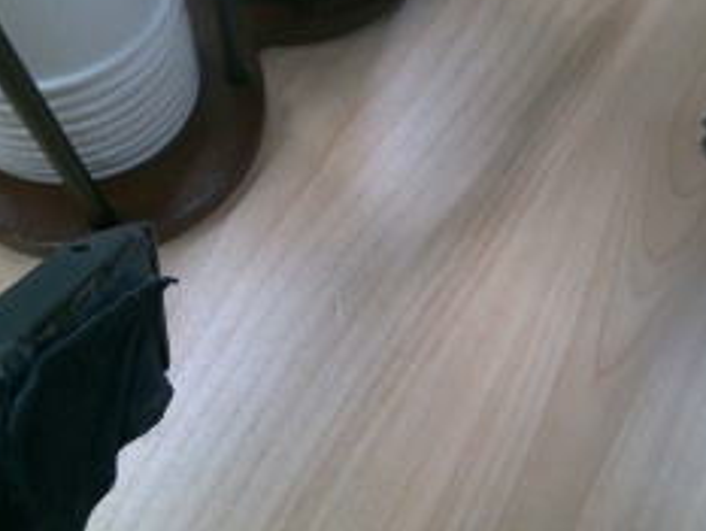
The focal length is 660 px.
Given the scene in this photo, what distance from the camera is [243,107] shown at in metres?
0.216

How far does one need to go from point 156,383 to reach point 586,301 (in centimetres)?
15.5

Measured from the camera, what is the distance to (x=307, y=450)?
18.8 centimetres

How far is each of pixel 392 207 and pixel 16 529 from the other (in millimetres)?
165

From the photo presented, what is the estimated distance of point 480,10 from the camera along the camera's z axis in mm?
254

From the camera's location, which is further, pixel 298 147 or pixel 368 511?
pixel 298 147

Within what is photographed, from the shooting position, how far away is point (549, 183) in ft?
0.741

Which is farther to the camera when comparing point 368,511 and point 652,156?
point 652,156

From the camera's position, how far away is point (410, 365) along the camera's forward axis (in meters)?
0.199

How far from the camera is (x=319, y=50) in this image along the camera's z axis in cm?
24.2

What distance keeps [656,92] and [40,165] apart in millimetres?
215

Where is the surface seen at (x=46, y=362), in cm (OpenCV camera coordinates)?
(-3.2, 1.0, 7.1)

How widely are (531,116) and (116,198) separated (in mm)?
145

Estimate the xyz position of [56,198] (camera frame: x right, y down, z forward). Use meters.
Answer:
(-0.088, -0.020, 0.200)

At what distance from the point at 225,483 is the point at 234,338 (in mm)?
41

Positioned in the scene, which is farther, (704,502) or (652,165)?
(652,165)

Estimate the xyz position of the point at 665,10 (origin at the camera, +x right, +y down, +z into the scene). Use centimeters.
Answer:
(13.0, -10.6, 26.1)

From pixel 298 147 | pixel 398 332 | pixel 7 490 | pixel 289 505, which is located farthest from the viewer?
pixel 298 147

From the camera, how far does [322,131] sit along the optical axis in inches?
9.01

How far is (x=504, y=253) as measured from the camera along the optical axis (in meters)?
0.215

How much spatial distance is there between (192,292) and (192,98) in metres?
0.062

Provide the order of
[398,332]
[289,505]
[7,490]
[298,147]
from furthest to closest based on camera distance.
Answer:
1. [298,147]
2. [398,332]
3. [289,505]
4. [7,490]

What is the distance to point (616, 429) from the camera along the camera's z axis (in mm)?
195
